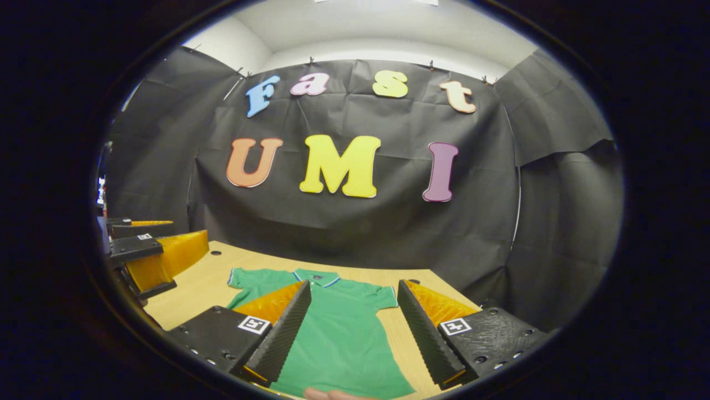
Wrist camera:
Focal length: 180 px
From where the picture was taken, the surface at (444, 291) is about 0.55 m away.
From where the picture was taken, the surface at (425, 128) is about 0.74 m away.
From where the picture was taken, the surface at (456, 176) is about 0.72 m away.
